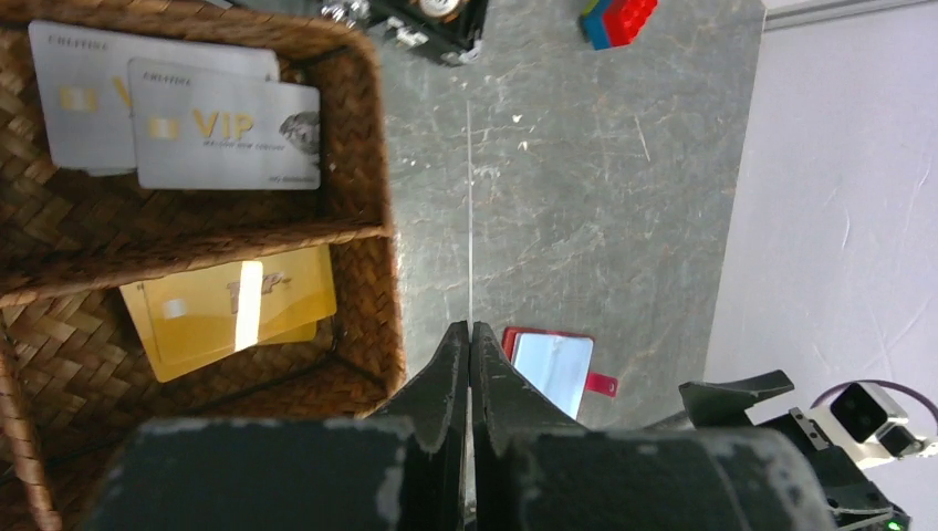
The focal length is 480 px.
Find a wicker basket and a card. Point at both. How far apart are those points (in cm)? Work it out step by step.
Wicker basket: at (95, 232), depth ≈ 21.8 cm
Card: at (226, 127), depth ≈ 22.9 cm
Difference in the image plane ≈ 7.5 cm
Depth difference = 22.9 − 21.8 = 1.1 cm
Straight-line distance = √(difference in the image plane² + depth difference²) = √(7.5² + 1.1²) = 7.6 cm
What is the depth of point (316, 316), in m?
0.276
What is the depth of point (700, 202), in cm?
72.8
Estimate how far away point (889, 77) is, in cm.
72.2
